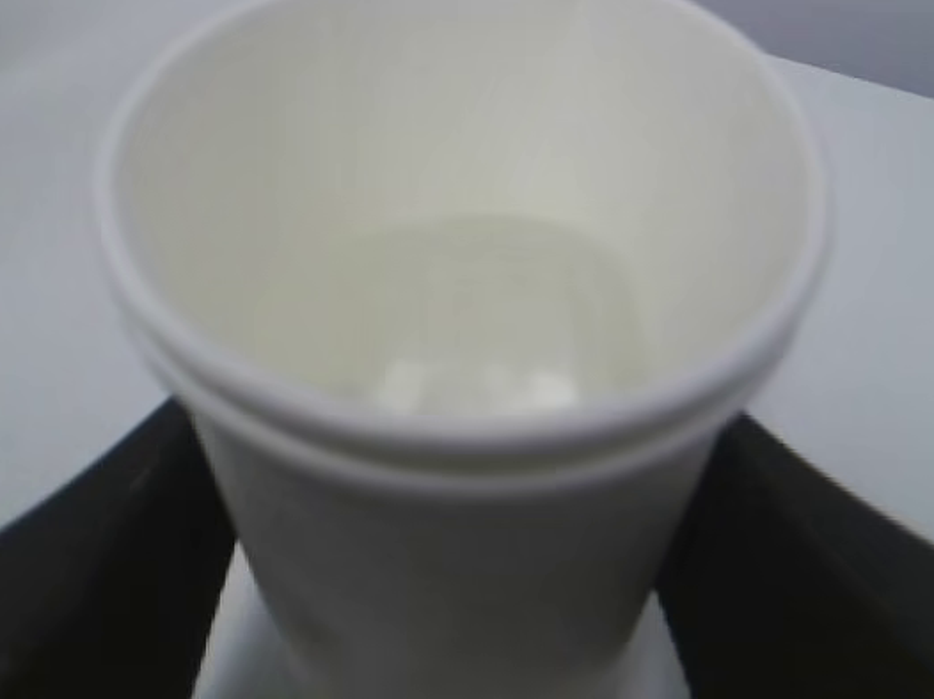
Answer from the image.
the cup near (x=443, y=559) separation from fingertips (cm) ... 4.7
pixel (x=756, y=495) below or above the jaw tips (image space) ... below
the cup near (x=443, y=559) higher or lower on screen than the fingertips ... lower
